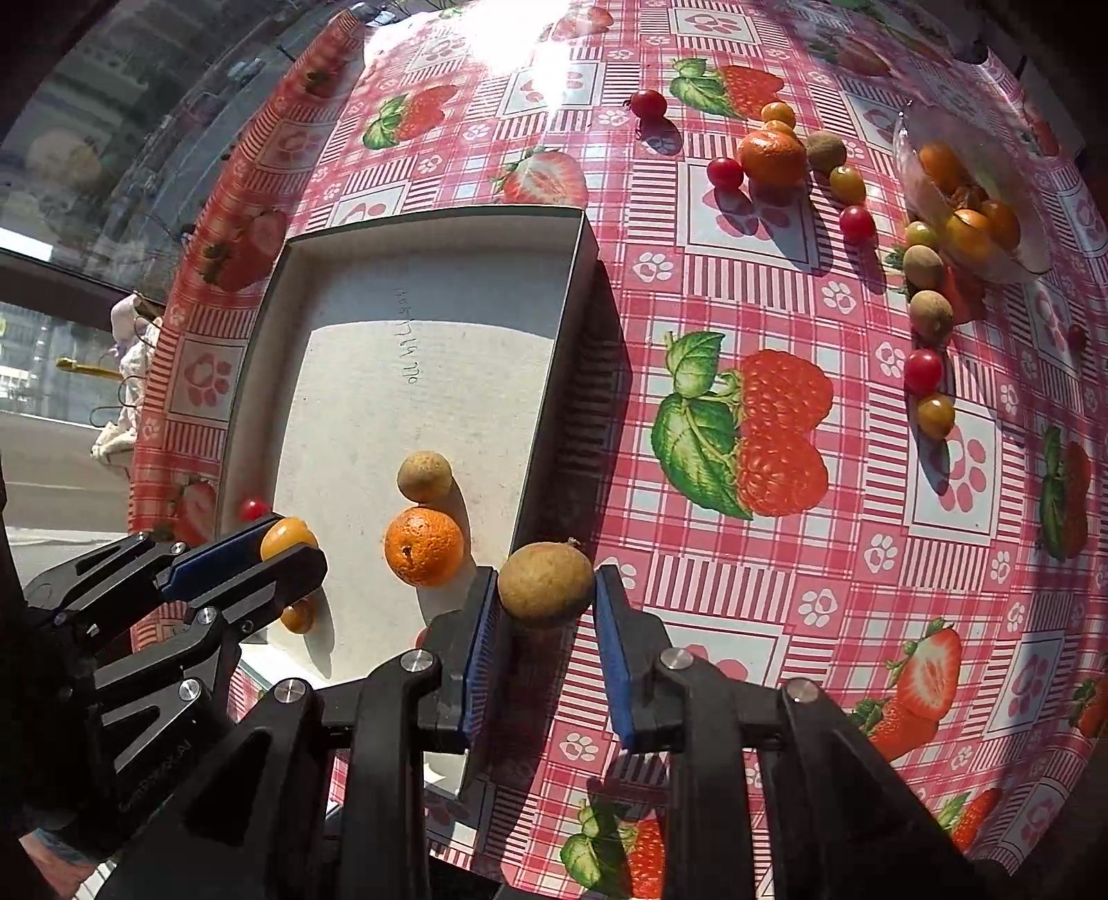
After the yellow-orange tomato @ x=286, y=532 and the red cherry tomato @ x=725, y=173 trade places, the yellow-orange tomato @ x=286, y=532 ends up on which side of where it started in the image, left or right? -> right
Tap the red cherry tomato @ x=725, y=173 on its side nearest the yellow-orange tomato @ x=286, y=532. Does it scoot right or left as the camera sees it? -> right
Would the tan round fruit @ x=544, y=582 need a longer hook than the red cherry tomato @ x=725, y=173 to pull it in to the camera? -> no
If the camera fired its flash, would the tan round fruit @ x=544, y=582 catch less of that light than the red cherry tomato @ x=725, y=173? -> no
